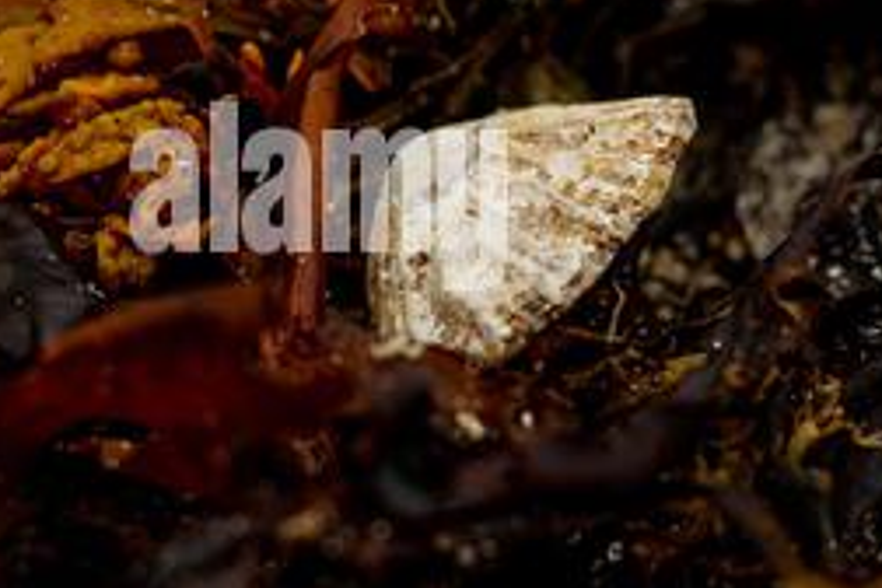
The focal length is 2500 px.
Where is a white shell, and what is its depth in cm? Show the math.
Position in the image: (516, 218)
Edge pixels: (376, 313), (691, 106)
Size in pixels = sqrt((691 - 376)**2 + (313 - 106)**2) = 377 px
Actual size ~ 3.9 cm
Distance from the camera = focal length * actual size / size in pixels = 2500 * 3.9 / 377 = 25.9 cm
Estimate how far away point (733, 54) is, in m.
0.30
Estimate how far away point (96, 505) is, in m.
0.24
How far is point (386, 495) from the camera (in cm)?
23.1
